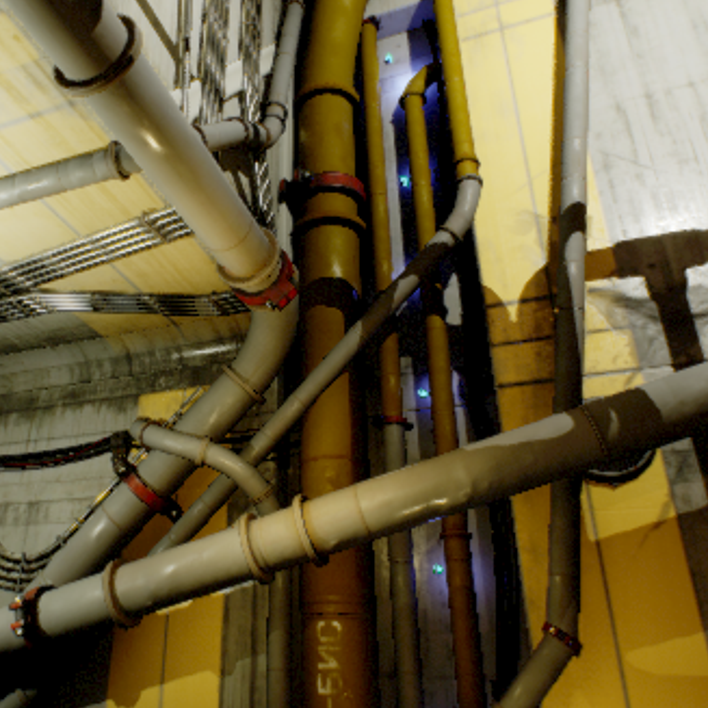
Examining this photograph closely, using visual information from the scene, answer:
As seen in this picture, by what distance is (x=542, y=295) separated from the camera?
7734mm

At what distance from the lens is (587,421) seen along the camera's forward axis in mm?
5851

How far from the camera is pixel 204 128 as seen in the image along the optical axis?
231 inches

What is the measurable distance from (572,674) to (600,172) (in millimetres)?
5171

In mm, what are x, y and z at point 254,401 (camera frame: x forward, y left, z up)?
(7551, 1135, -516)

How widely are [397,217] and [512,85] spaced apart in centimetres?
211

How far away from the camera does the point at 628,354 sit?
7255mm

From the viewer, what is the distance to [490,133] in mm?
8778

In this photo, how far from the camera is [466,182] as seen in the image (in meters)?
8.07

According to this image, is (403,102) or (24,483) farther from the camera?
(403,102)

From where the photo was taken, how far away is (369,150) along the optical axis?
364 inches

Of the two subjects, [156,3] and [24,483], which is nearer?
[156,3]

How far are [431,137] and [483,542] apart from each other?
5339 millimetres

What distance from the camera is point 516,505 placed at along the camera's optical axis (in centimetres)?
692

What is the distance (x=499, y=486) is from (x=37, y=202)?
4.79 metres

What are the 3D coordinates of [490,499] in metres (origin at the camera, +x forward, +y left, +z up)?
(5.97, -1.07, -1.19)

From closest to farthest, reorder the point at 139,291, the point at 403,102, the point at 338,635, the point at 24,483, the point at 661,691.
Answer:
1. the point at 661,691
2. the point at 338,635
3. the point at 139,291
4. the point at 24,483
5. the point at 403,102

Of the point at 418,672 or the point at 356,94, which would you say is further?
the point at 356,94

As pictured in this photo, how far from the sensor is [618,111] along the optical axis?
8.43 meters

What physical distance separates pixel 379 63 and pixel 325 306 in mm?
4482

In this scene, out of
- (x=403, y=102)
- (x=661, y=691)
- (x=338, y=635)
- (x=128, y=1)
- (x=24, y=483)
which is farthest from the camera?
(x=403, y=102)

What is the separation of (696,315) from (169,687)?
6398 millimetres

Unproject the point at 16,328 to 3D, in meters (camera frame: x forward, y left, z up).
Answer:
(8.25, 4.31, 0.34)
